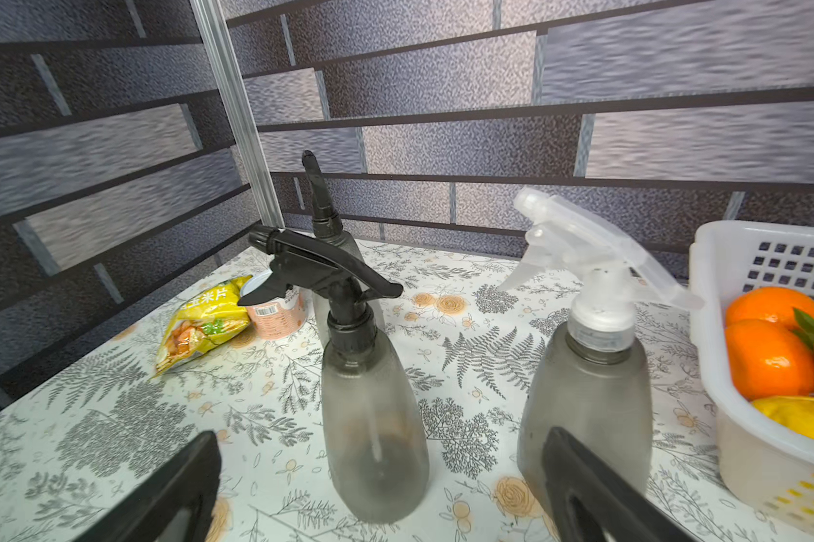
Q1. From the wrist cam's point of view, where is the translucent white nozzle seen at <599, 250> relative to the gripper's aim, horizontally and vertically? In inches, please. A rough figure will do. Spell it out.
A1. four inches right and one inch up

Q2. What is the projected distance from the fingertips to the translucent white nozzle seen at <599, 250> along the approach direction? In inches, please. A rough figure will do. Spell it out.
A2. three inches

